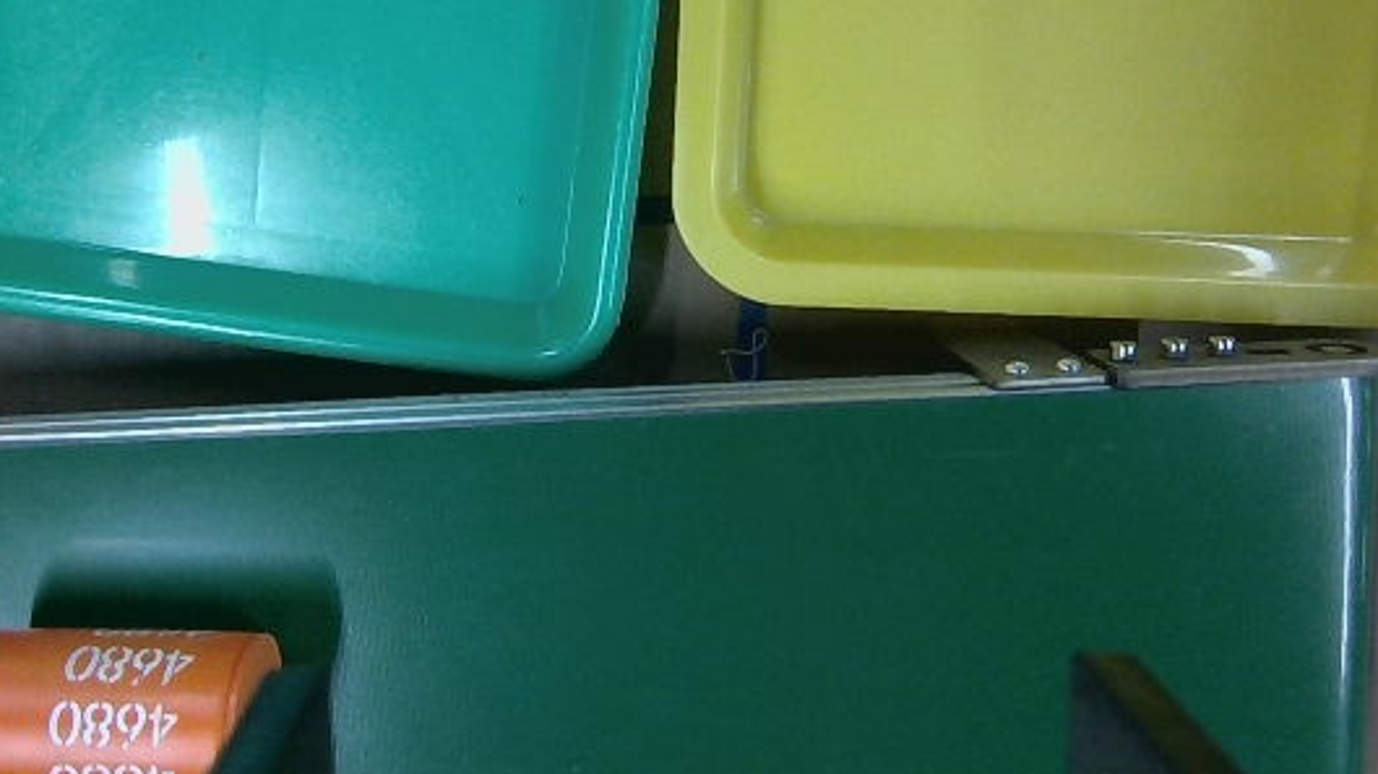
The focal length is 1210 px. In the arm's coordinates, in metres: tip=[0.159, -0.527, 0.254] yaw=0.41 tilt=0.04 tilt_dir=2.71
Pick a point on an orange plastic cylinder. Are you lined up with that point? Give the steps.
Orange plastic cylinder: pixel (61, 712)
Going straight down, the gripper lands at: (661, 393)
Gap right in the picture: about -0.166 m
Gap up in the picture: about -0.078 m
Picture right, in the arm's axes = (cos(yaw), sin(yaw)) = (cos(0.41), sin(0.41)) = (0.917, 0.399)
Picture up, in the arm's axes = (-sin(yaw), cos(yaw)) = (-0.399, 0.917)
Move = gap right * picture right + gap up * picture up = -0.166 * (0.917, 0.399) + (-0.078) * (-0.399, 0.917) = (-0.121, -0.138) m
New position = tip + move = (0.159, -0.527) + (-0.121, -0.138) = (0.038, -0.665) m
Length of the move = sqrt((-0.121)^2 + (-0.138)^2) = 0.184 m
Lined up (within 0.02 m)? 0.184 >= 0.02, so no
